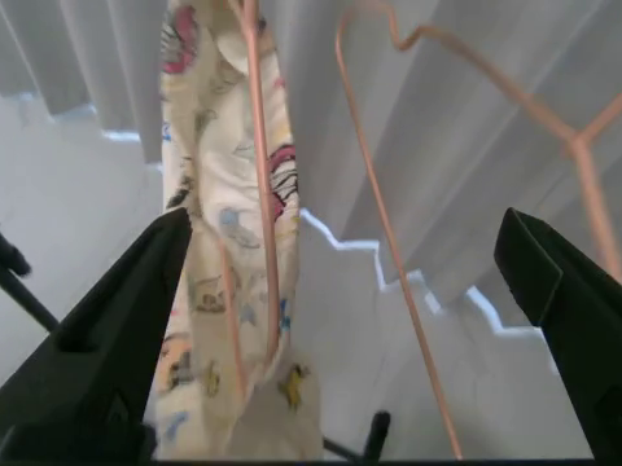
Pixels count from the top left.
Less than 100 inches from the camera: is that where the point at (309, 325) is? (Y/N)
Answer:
Y
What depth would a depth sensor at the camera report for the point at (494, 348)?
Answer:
45.0 inches
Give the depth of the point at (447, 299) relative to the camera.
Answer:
44.9 inches
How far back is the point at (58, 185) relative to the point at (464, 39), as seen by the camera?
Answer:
20.2 inches
